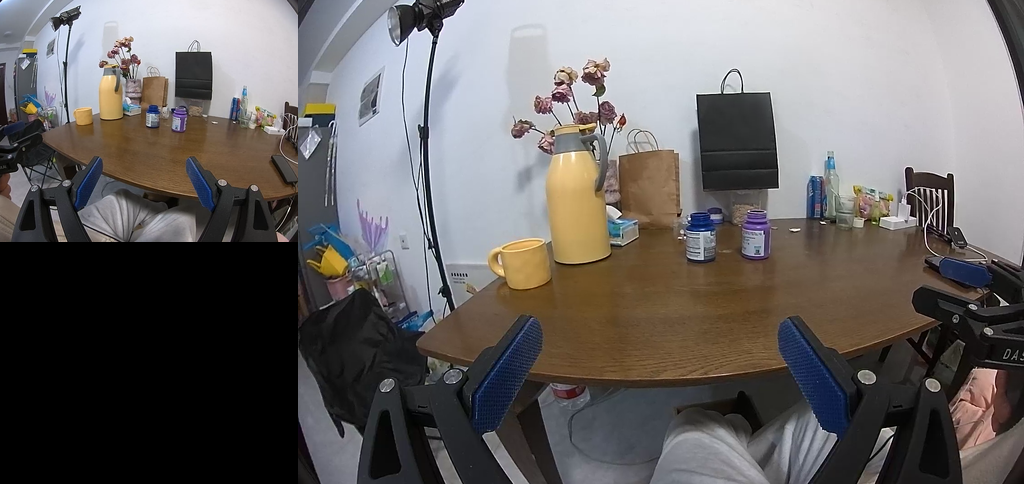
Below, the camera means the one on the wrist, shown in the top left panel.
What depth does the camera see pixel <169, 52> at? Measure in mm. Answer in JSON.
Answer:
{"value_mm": 864}
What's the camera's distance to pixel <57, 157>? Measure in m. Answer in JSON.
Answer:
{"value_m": 0.469}
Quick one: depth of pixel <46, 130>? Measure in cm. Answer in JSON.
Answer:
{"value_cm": 146.2}
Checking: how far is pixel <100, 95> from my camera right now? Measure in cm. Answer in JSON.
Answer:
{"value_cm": 64.0}
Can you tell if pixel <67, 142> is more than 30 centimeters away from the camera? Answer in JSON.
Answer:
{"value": true}
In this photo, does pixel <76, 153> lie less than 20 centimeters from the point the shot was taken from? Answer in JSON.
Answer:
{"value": false}
